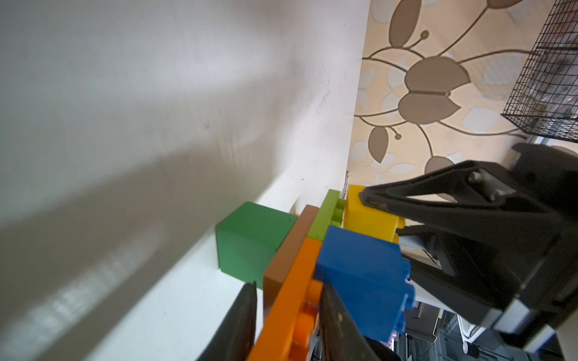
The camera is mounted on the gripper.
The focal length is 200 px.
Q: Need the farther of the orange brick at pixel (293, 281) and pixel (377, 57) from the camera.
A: pixel (377, 57)
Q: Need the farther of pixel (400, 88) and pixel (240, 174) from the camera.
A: pixel (400, 88)
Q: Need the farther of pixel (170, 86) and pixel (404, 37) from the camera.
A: pixel (404, 37)
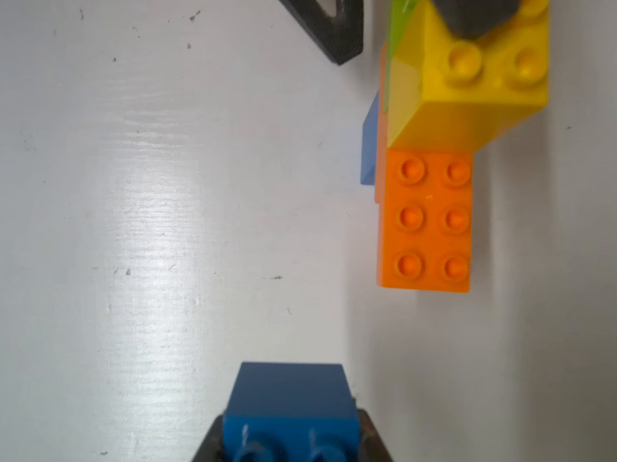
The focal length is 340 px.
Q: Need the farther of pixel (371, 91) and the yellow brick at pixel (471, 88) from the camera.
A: pixel (371, 91)
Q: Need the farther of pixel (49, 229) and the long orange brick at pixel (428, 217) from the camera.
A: pixel (49, 229)
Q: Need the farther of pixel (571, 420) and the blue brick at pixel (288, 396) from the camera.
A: pixel (571, 420)
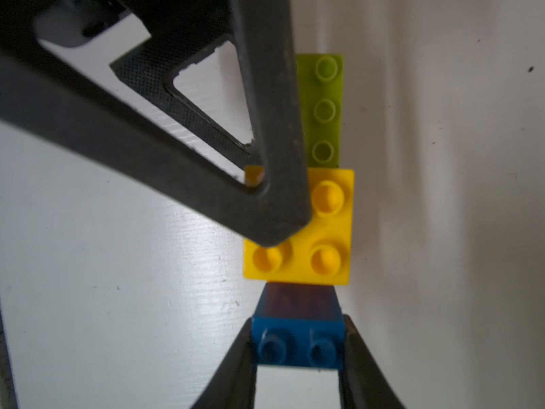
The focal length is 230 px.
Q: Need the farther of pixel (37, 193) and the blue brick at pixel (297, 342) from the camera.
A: pixel (37, 193)
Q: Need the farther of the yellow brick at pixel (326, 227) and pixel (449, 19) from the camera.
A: pixel (449, 19)
